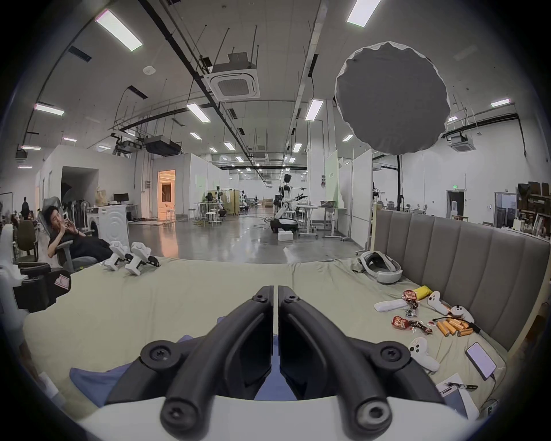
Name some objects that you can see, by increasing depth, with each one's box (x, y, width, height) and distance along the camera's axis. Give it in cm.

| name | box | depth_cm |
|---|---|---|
| red snack wrapper | [392, 316, 18, 13] | 38.8 |
| red snack wrapper | [402, 290, 15, 12] | 49.4 |
| white VR headset | [360, 251, 42, 33] | 71.8 |

